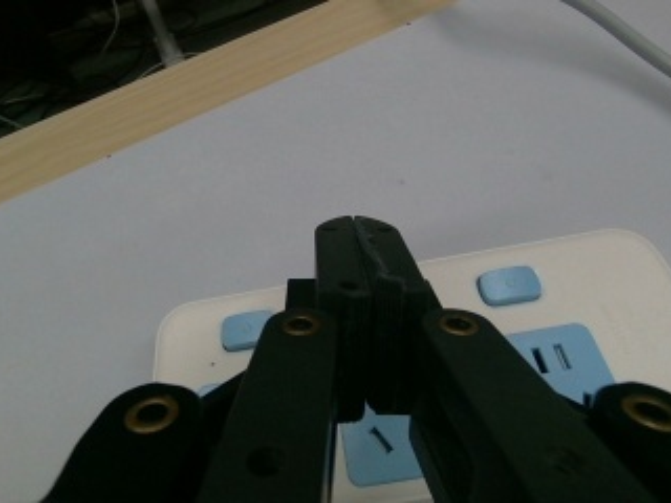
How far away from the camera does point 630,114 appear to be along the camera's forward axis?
22.2cm

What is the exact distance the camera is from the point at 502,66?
253 millimetres

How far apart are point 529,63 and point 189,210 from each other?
19.8 centimetres

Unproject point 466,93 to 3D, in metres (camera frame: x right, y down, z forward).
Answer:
(0.069, -0.084, 0.244)

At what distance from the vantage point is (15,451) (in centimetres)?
16.3

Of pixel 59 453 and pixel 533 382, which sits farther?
pixel 59 453

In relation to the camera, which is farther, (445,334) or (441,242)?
(441,242)

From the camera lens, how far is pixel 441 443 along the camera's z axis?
0.229 ft

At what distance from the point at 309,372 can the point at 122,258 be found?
0.176 metres

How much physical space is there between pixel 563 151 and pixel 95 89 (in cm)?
152.4

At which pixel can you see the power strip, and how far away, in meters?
(598,315), 0.137 meters

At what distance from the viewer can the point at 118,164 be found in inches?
9.76

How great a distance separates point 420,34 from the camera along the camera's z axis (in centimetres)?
27.8

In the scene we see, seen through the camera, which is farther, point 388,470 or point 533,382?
point 388,470

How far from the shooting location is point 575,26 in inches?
10.39

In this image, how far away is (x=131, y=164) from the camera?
24.6 centimetres

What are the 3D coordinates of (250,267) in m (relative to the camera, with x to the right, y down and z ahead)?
(-0.037, 0.007, 0.198)
